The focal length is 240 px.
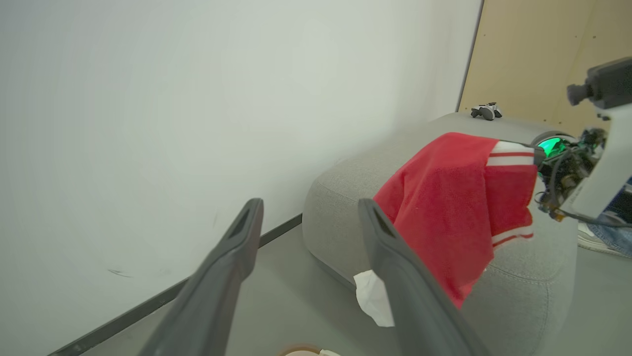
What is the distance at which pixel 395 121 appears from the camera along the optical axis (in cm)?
133.5

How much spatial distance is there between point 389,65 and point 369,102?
0.689 ft

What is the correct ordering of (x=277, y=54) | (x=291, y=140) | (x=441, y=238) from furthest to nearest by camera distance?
(x=291, y=140) → (x=277, y=54) → (x=441, y=238)

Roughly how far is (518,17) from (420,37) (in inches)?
37.46

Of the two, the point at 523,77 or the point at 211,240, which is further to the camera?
the point at 523,77

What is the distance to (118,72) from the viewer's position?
0.47 meters

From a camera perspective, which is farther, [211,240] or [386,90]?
[386,90]

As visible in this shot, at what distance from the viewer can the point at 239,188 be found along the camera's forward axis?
0.76 m

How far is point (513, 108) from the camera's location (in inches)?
69.21

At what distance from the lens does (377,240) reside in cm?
7.6

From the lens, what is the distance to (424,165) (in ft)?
0.83

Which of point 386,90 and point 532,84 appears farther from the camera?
point 532,84

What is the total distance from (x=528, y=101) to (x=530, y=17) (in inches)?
21.89

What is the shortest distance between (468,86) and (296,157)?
5.685ft

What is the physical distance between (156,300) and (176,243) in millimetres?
181

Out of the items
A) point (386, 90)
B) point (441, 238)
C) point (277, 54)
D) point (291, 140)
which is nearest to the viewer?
point (441, 238)

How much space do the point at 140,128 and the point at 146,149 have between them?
4.9 cm

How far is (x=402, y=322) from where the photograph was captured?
0.07m

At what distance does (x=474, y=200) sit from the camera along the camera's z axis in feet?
0.73

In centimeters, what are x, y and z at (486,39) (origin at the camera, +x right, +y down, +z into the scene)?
(123.6, -95.5, 171.6)

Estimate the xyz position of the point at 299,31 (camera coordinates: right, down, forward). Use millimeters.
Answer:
(-50, -423, 730)

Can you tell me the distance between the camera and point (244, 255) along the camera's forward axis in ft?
0.25

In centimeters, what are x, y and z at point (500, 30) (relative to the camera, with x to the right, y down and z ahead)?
(129.9, -98.8, 165.0)
